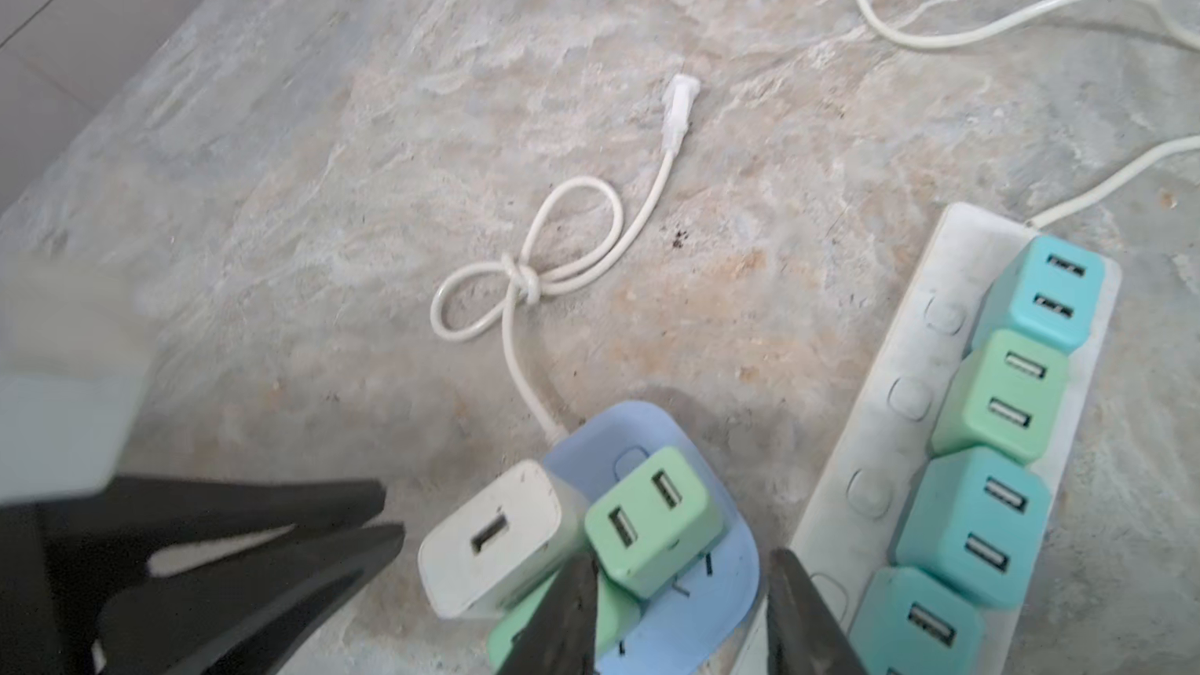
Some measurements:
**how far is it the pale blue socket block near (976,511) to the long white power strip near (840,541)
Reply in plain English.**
I get 0.059 m.

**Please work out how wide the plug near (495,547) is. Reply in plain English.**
Just about 0.033 m.

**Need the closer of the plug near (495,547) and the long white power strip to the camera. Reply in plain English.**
Looks like the plug.

